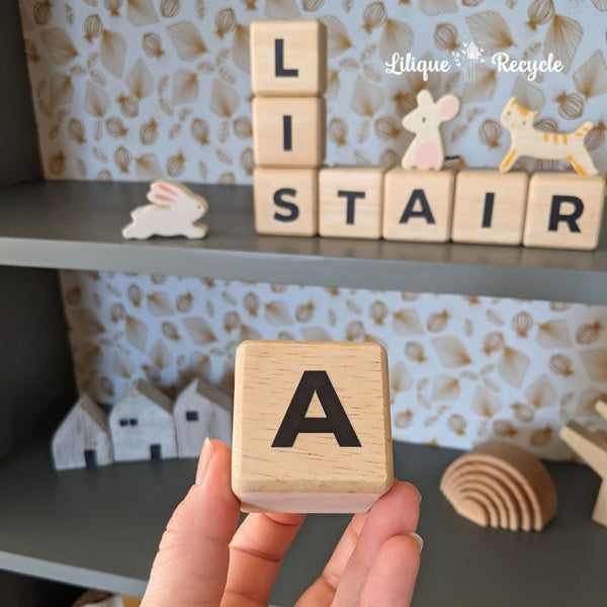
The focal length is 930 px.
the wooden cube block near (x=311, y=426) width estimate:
4.5 centimeters
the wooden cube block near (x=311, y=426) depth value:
26.7 centimeters
